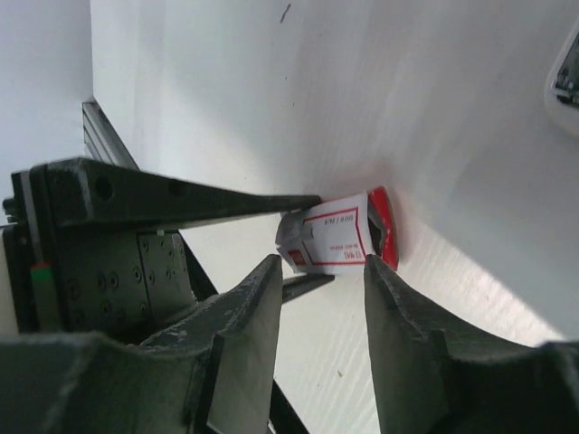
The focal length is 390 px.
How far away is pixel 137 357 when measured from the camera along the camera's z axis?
42 mm

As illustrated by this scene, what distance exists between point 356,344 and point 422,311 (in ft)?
0.422

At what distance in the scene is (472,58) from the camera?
13.2cm

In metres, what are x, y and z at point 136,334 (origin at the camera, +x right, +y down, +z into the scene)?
(-0.060, 0.047, 0.159)

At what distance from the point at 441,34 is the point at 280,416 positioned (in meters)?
0.275

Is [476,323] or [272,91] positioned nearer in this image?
[476,323]

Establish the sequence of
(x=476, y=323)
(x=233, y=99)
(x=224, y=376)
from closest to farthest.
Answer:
1. (x=224, y=376)
2. (x=476, y=323)
3. (x=233, y=99)

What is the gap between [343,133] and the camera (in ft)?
0.628

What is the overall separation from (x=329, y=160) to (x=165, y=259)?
0.317ft

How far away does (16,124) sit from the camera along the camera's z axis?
2.160ft

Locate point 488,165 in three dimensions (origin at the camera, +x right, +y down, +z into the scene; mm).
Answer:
(71, -19, 133)

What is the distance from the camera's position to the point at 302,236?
0.660 ft

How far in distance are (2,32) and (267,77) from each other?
0.545 metres

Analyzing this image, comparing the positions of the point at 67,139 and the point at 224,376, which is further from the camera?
the point at 67,139

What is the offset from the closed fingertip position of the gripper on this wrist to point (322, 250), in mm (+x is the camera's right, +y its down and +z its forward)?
(4, -1, 43)

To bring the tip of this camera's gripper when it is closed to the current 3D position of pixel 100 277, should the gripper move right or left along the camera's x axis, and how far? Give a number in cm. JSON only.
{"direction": "left", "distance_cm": 8.0}

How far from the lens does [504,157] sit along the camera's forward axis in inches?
5.03

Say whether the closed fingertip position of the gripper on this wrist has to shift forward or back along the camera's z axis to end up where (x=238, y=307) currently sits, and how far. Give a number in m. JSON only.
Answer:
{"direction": "back", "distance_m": 0.056}

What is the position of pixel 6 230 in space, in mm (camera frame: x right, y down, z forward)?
(-87, 4, 129)

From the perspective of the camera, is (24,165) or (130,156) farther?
(24,165)

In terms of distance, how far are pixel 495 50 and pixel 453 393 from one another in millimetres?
120

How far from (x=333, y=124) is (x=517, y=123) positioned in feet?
0.303

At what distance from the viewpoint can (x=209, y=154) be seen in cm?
32.1

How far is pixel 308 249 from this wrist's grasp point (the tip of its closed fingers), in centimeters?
5.1

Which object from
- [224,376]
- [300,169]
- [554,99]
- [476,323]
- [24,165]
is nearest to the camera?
[224,376]

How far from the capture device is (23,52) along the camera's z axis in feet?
1.991

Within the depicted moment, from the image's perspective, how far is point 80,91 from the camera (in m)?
0.675
